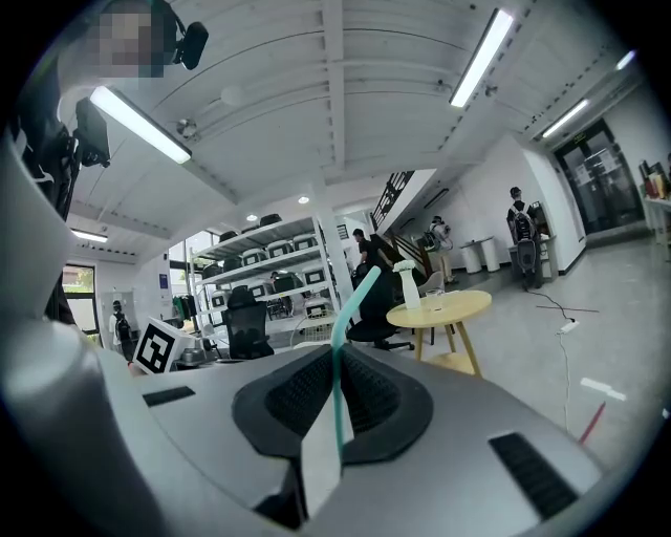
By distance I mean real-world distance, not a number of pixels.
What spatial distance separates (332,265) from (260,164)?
1.898 meters

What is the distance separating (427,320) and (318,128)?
2379mm

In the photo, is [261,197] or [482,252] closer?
[261,197]

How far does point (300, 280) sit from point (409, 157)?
9.462ft

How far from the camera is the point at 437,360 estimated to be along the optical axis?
924mm

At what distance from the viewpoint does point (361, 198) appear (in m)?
8.300

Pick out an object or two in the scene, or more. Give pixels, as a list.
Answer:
- tabletop [435,299]
- teal straw [347,313]

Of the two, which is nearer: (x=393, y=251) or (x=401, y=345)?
(x=401, y=345)

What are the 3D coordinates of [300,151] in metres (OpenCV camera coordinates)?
(-0.547, -1.683, 2.004)

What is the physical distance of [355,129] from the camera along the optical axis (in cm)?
180.4

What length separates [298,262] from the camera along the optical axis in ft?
7.979

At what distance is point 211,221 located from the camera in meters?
2.510

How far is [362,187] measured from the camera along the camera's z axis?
7990mm

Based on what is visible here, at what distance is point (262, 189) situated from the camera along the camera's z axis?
2.491m

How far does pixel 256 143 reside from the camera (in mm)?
1614

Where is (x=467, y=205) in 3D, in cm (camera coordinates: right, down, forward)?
(343.2, -160.9, 334.8)

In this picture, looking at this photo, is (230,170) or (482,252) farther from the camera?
(482,252)

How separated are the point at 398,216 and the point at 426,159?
3.001 m
